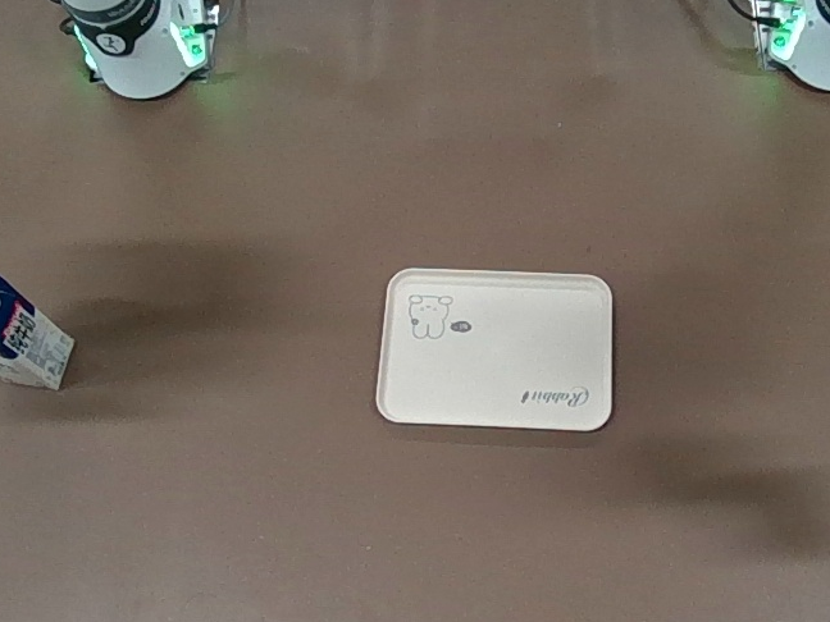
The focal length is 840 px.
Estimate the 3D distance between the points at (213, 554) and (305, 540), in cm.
11.5
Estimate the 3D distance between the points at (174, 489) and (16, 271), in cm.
40.6
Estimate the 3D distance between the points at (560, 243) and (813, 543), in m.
0.51
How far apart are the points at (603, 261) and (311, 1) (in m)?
0.64
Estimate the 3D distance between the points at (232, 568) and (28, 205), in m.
0.62
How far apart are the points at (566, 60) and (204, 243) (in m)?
0.60
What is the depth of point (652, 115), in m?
1.26
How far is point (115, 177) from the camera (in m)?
1.24
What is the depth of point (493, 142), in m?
1.24
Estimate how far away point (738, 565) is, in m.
1.03
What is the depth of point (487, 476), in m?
1.07
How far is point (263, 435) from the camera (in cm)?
109.9
